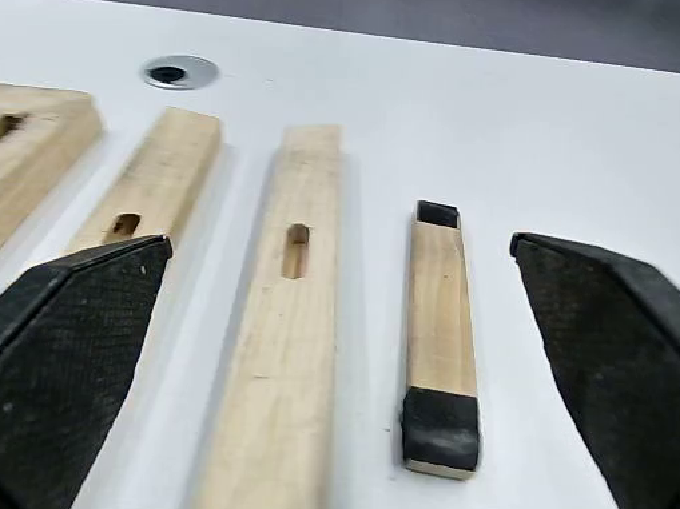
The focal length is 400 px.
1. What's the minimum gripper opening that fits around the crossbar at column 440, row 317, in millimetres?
26 mm.
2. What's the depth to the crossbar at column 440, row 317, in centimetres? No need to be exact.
17 cm.
